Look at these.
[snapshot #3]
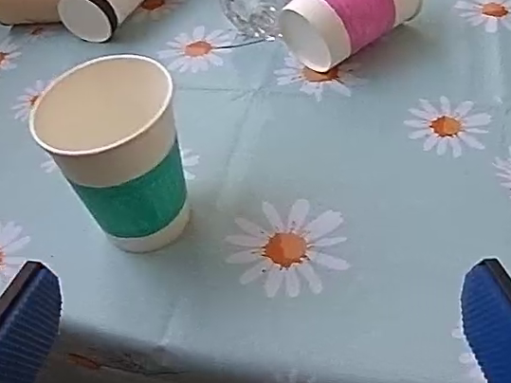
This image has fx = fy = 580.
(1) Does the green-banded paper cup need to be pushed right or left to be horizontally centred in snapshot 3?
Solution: right
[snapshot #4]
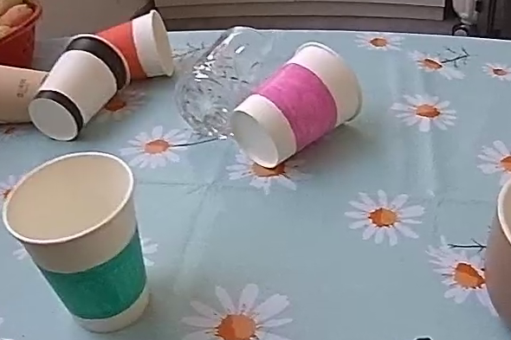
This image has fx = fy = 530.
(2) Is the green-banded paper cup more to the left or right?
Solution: left
